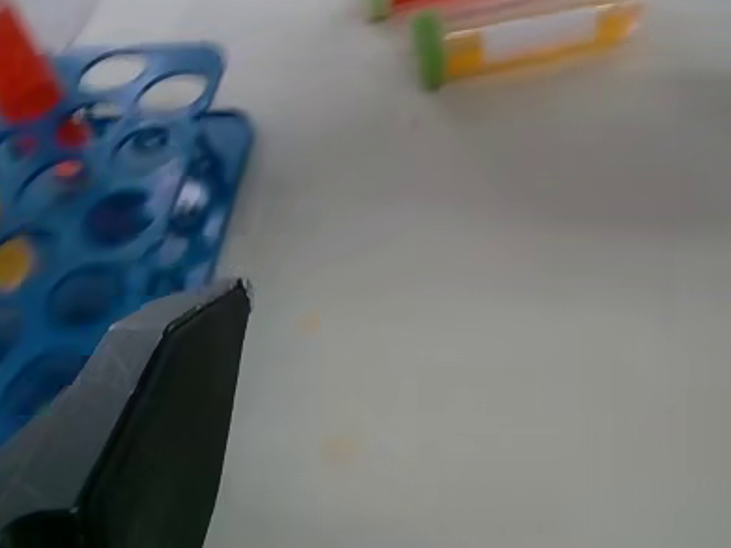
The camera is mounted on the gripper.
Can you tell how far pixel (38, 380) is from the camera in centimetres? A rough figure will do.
24cm
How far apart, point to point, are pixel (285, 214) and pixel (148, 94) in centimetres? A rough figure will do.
10cm
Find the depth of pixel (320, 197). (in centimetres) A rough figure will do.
33cm
